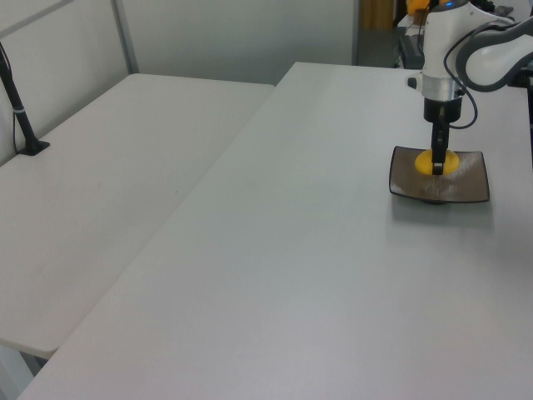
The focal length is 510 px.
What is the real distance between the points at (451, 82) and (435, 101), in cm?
6.8
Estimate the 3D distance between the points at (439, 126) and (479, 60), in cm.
21.2
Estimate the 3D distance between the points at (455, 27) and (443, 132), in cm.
21.7
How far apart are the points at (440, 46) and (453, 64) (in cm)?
4.7
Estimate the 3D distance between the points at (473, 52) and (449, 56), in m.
0.101
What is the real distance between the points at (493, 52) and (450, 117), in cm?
20.8
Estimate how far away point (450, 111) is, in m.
1.046
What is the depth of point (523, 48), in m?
0.844
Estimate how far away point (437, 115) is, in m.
1.056
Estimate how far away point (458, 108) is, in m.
1.051
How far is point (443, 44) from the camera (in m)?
0.967
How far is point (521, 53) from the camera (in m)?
0.849
